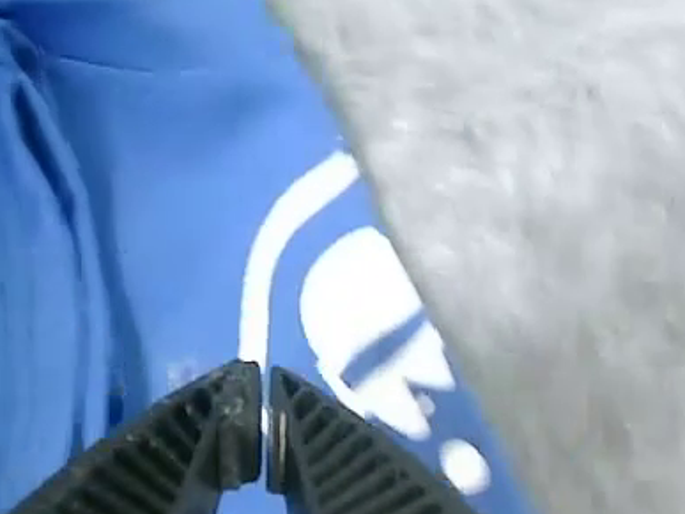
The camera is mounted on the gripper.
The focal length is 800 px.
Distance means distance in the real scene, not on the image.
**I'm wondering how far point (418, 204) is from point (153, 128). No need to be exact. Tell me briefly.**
Around 7 cm.

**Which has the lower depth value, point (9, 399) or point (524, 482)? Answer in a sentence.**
That's point (9, 399).

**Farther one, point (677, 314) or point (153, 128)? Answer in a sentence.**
Point (677, 314) is deeper.

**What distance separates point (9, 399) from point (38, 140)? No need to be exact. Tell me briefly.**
Straight line: 6 cm.

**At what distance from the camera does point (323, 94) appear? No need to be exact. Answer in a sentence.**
Point (323, 94) sits about 20 cm away.

